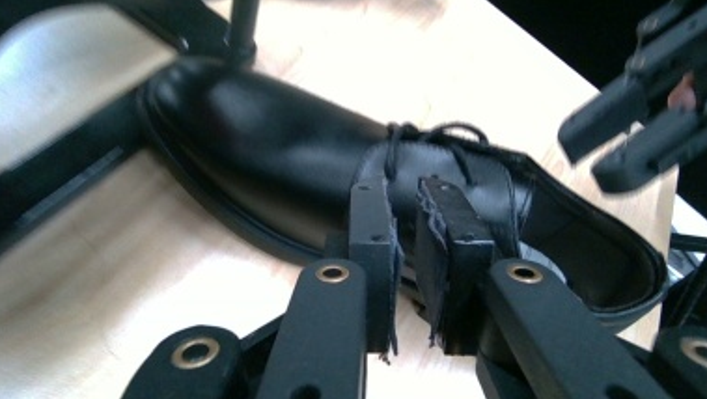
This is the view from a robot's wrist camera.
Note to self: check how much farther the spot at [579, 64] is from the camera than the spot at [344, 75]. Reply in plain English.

Taking the spot at [344, 75] as the reference, the spot at [579, 64] is farther away by 34.9 inches.

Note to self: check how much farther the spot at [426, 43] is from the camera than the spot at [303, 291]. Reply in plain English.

Taking the spot at [303, 291] as the reference, the spot at [426, 43] is farther away by 12.1 inches.

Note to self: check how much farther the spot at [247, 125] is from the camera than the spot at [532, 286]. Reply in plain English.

Taking the spot at [532, 286] as the reference, the spot at [247, 125] is farther away by 5.1 inches.

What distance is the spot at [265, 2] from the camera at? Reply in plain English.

From the look of it, the spot at [265, 2] is 12.8 inches from the camera.

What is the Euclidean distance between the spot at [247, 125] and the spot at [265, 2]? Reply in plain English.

distance from the spot at [247, 125] to the spot at [265, 2] is roughly 6.9 inches

